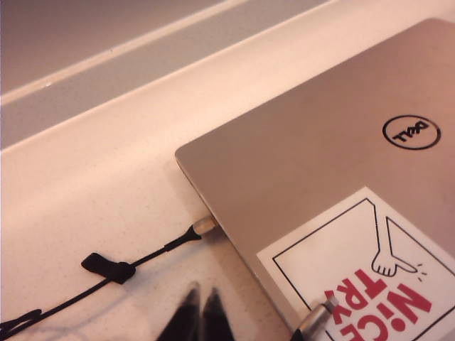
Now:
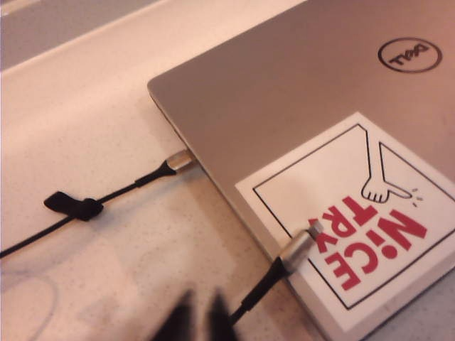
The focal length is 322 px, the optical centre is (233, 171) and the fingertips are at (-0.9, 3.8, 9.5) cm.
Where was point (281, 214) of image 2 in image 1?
[299, 284]
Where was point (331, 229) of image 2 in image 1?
[345, 301]
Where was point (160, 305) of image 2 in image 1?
out of view
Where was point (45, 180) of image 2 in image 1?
[80, 241]
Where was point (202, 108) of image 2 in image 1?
[225, 177]
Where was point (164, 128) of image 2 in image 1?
[189, 191]
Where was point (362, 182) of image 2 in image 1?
[372, 255]
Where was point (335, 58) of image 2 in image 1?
[343, 133]
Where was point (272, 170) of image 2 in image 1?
[289, 241]
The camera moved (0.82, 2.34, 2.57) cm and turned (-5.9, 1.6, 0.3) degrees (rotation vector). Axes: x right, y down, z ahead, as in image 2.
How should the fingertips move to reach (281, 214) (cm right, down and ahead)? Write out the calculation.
In image 1: (299, 284)
Lens distortion: small
Corrected for the turn = (299, 284) rotated by (5.9, -1.6, -0.3) degrees = (288, 247)
Disparity in y = 247 - 214 = 33 px
Pixels from centre = 247 - 171 = 76 px
Depth = (focal length × move down - pixels from centre × move ahead) / disparity = (322 × 2.34 - 76 × 2.57) / 33 = (753.48 - 195.32) / 33 = 558.16 / 33 = 16.9 cm
Right of the camera = (x - centre x) × depth / focal length = (281 - 233) × 16.9 / 322 = 2.5 cm
Down from the camera = (y - centre y) × depth / focal length = (214 - 171) × 16.9 / 322 = 2.3 cm
Offset = (right, down, depth) - fingertips = (2.5, 2.3, 16.9) - (-0.9, 3.8, 9.5) = (3.4, -1.5, 7.4) cm
Would the fingertips close on that exact spot? no
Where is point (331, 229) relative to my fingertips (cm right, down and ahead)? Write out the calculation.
In image 1: (345, 301)
Lens distortion: small
Corrected for the turn = (345, 301) rotated by (5.9, -1.6, -0.3) degrees = (332, 262)
Disparity in y = 262 - 229 = 33 px
Pixels from centre = 262 - 171 = 91 px
Depth = (focal length × move down - pixels from centre × move ahead) / disparity = (322 × 2.34 - 91 × 2.57) / 33 = (753.48 - 233.87) / 33 = 519.61 / 33 = 15.7 cm
Right of the camera = (x - centre x) × depth / focal length = (331 - 233) × 15.7 / 322 = 4.8 cm
Down from the camera = (y - centre y) × depth / focal length = (229 - 171) × 15.7 / 322 = 2.8 cm
Offset = (right, down, depth) - fingertips = (4.8, 2.8, 15.7) - (-0.9, 3.8, 9.5) = (5.7, -1.0, 6.2) cm
Would the fingertips close on that exact spot? no
